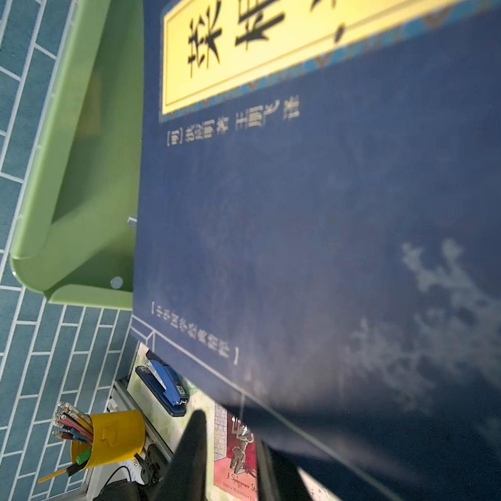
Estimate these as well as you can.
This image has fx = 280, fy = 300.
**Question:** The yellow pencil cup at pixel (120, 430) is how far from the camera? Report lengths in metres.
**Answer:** 0.574 metres

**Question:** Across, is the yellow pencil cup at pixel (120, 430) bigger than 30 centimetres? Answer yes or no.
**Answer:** no

